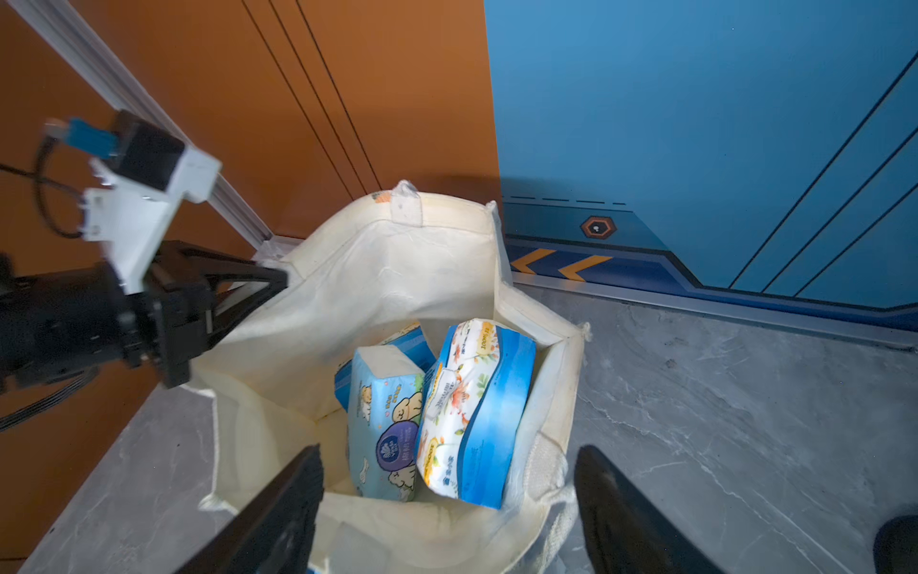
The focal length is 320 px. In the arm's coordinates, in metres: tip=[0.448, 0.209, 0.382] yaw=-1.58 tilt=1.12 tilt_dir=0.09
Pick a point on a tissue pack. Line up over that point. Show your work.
Tissue pack: at (479, 387)
Where the gripper would land: (503, 512)
Offset right in the picture ≈ -0.010 m
Offset up in the picture ≈ 0.079 m
Picture right, in the arm's axes = (cos(yaw), sin(yaw)) = (cos(-1.58), sin(-1.58)) = (-0.009, -1.000)
Picture up, in the arm's axes = (-sin(yaw), cos(yaw)) = (1.000, -0.009)
Move = offset right × picture right + offset up × picture up = -0.010 × (-0.009, -1.000) + 0.079 × (1.000, -0.009) = (0.079, 0.009) m
New position = tip + move = (0.448, 0.209) + (0.079, 0.009) = (0.527, 0.218) m
Length of the move = √(0.079² + 0.009²) = 0.080 m
Lined up before moving (within 0.02 m)? 0.080 ≥ 0.02, so no
